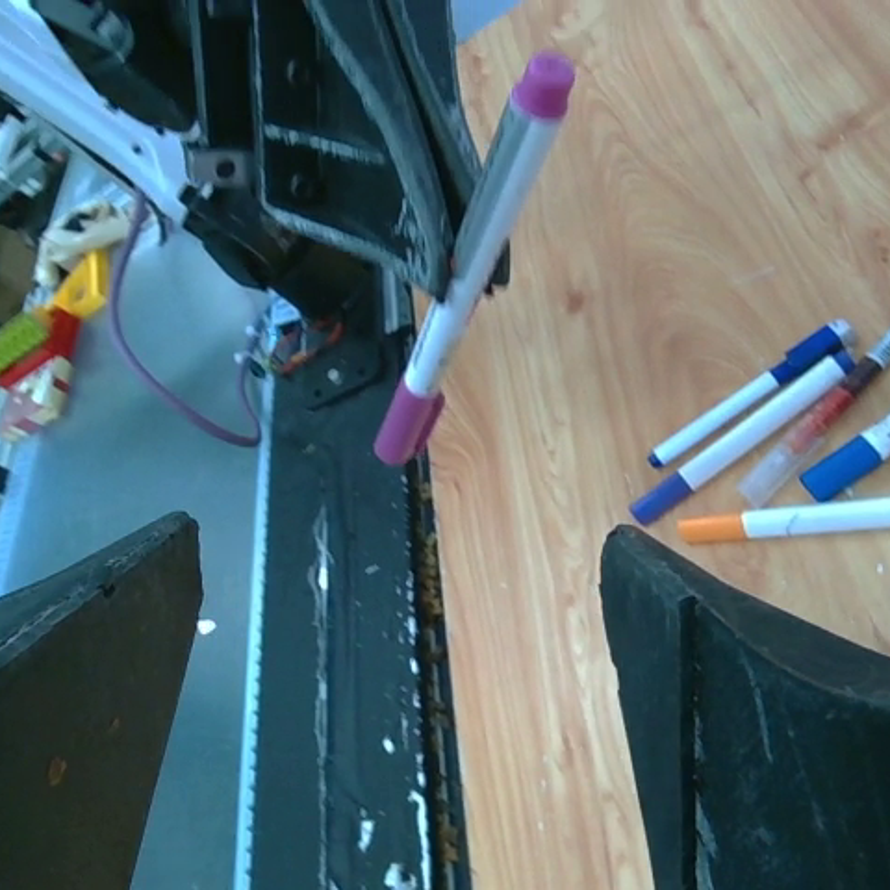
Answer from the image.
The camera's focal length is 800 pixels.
- Are you pointing at the purple cap @ (540,93) closely enough that the miss is under 50 millimeters?
- No.
- Does aligning the hand with the blue-capped pen @ (835,334) involve moving right?
- Yes.
- Along the line the hand is pointing, how far ahead of the fingertips does the small blue pen cap @ (851,462) lie?
- Roughly 126 millimeters.
- gripper has to go right for the small blue pen cap @ (851,462)?
- Yes.
- How far forward is the purple cap @ (540,93), measured from the fingertips along where the gripper points?
- 53 millimeters more.
- how far in front of the tool tip is the blue-capped pen @ (835,334), along the approach
- Estimated 190 millimeters.
